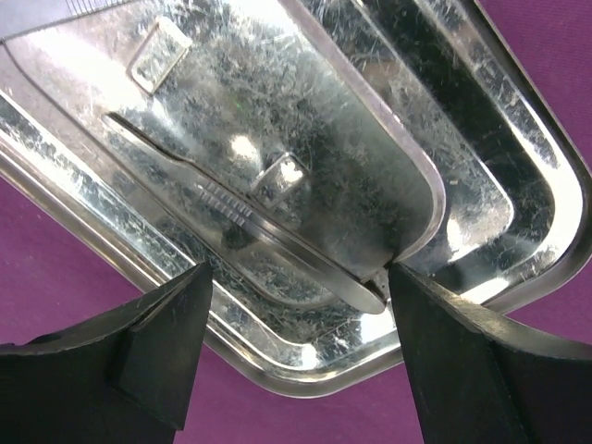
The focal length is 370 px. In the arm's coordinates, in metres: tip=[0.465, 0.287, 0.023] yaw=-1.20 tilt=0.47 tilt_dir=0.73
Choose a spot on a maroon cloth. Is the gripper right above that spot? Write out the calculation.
Maroon cloth: pixel (56, 284)
Where the gripper would land: (302, 264)
Gap right in the image ~ -0.133 m
Gap up in the image ~ -0.029 m
Image right, in the arm's axes = (cos(yaw), sin(yaw)) = (cos(-1.20), sin(-1.20)) = (0.362, -0.932)
Image up, in the arm's axes = (-sin(yaw), cos(yaw)) = (0.932, 0.362)
Move = gap right * image right + gap up * image up = -0.133 * (0.362, -0.932) + (-0.029) * (0.932, 0.362) = (-0.075, 0.113) m
Goal = tip + move = (0.465, 0.287) + (-0.075, 0.113) = (0.390, 0.400) m
Length of the move = sqrt((-0.075)**2 + 0.113**2) = 0.136 m
Lined up (within 0.02 m)? 0.136 >= 0.02, so no
